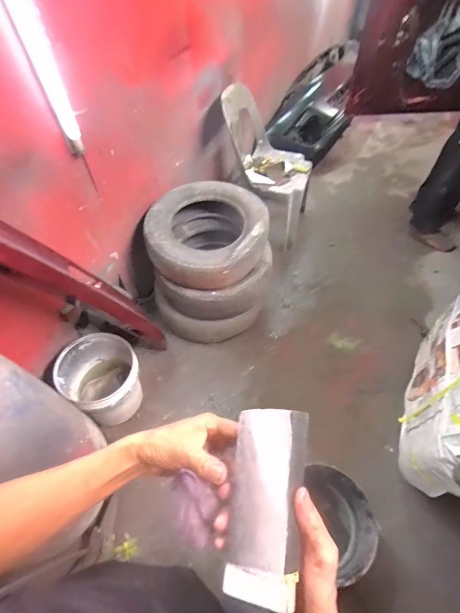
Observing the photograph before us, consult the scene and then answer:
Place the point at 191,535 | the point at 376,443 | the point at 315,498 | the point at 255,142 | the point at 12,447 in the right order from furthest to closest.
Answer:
the point at 255,142 → the point at 376,443 → the point at 315,498 → the point at 12,447 → the point at 191,535

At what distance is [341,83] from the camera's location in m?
2.176

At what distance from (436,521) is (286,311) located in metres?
0.983

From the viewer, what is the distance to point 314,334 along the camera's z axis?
1.603 metres

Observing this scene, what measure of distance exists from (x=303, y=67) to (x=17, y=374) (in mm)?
2458

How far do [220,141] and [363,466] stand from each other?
1648 millimetres

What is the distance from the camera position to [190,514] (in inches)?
13.49

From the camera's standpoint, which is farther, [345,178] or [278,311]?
[345,178]

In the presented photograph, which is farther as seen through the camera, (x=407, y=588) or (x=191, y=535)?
(x=407, y=588)

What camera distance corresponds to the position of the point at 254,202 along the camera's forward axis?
142.7cm

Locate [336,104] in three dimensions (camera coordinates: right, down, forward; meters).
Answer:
(0.735, -1.389, 2.252)

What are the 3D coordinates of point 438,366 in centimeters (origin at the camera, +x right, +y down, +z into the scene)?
(71.9, 20.7, 113.2)

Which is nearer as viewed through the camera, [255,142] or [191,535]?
[191,535]

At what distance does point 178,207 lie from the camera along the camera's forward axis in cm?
144.3

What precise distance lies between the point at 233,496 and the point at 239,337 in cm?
124.3

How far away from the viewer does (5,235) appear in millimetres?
801

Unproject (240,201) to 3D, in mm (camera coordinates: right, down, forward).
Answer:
(45, -469, 1454)

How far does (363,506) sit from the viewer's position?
101.0cm

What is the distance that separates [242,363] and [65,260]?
2.958 ft

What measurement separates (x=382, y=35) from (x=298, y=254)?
3.768ft

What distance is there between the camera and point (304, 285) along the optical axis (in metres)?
1.757

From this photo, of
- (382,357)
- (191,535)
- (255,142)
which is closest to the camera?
(191,535)

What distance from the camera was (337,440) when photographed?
1434mm
